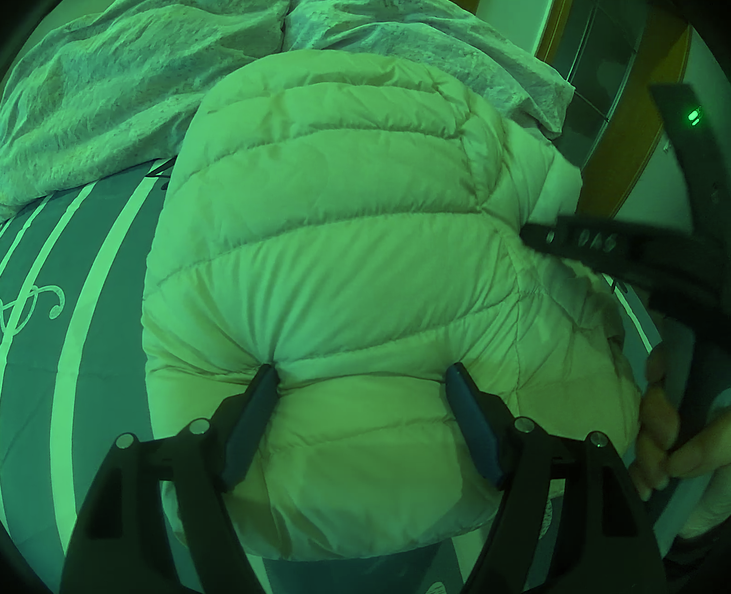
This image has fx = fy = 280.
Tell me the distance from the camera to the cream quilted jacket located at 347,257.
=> Around 10.5 centimeters.
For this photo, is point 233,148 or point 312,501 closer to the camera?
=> Point 312,501.
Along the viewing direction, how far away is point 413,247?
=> Around 11.2 centimeters.
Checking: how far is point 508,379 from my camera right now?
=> Around 12.2 centimeters.
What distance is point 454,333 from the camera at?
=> Around 11.9 centimeters.
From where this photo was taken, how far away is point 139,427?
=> Around 11.8 centimeters.
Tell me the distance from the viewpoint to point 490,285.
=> Around 12.3 centimeters.
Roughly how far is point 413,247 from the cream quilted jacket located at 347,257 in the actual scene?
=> Around 2.7 centimeters.
